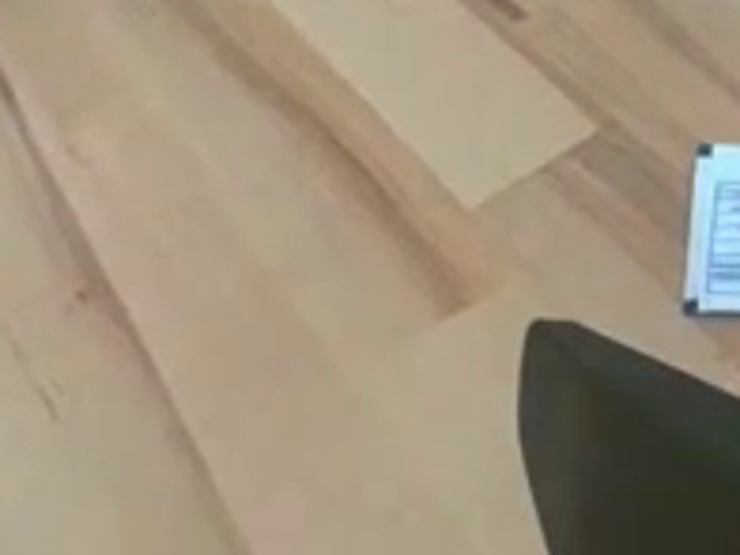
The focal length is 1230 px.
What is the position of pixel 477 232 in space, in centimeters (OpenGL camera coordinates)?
(2.6, 1.2, -33.0)

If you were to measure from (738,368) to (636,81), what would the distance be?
92 mm

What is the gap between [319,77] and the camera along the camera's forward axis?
0.38 m

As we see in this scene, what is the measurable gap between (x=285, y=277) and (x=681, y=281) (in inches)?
3.92

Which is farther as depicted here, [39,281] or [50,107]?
[50,107]

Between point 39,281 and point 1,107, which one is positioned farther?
point 1,107

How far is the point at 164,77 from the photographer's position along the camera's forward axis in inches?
15.93

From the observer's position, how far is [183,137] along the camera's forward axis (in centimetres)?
38.4

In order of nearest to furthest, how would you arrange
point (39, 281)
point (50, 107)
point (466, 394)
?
point (466, 394) → point (39, 281) → point (50, 107)

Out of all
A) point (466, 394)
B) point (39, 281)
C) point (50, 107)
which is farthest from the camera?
point (50, 107)

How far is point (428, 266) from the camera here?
328 mm

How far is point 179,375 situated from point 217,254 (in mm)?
40

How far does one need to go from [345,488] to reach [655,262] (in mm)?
91

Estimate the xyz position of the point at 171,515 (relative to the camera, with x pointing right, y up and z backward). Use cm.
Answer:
(-5.0, -5.8, -30.3)

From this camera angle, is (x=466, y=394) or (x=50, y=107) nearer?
(x=466, y=394)

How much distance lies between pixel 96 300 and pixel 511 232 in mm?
119

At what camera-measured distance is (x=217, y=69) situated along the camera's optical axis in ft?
1.31

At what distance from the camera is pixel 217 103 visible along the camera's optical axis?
38.9cm

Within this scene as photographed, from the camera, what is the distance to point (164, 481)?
31.0cm

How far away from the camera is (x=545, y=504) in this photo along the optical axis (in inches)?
4.26

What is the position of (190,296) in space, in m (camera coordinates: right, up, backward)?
(-0.051, -0.005, -0.344)

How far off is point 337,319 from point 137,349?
5.8 cm

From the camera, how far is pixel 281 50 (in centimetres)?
39.5
